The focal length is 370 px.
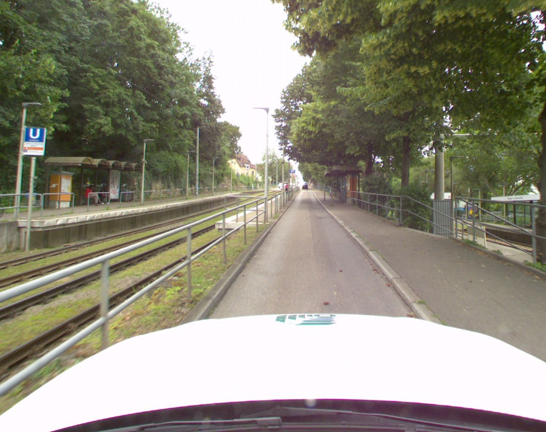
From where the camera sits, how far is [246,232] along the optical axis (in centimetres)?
1103

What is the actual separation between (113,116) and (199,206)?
42.1 feet

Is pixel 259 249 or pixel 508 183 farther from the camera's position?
pixel 508 183

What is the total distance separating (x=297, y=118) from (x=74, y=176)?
15692mm

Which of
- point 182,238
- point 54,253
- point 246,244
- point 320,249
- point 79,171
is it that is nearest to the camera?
point 320,249

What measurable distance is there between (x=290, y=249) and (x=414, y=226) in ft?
21.3

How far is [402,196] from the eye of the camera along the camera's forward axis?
39.9 feet

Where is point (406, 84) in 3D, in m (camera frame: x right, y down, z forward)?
(2.84, -2.71, 7.37)

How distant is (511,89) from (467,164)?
63.6 m

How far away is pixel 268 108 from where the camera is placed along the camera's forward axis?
13345 mm

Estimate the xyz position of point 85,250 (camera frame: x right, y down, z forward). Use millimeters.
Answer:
(-6530, 1142, 13841)

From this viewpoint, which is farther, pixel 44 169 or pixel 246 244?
pixel 44 169

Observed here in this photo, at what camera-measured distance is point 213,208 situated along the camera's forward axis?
3745 cm

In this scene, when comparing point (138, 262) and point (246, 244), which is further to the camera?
point (138, 262)

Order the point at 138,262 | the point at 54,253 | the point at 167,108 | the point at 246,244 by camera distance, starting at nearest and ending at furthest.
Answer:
the point at 246,244 → the point at 138,262 → the point at 54,253 → the point at 167,108

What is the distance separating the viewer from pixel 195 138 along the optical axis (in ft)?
134

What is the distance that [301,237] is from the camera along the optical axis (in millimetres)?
9793

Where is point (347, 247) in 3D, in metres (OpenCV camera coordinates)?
(1.72, 0.68, 8.43)

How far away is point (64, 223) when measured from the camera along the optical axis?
1478cm

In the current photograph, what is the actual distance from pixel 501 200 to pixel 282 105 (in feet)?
81.6

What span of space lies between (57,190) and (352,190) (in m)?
17.6

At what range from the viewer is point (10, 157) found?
1861 cm

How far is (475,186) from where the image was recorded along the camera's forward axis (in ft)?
224
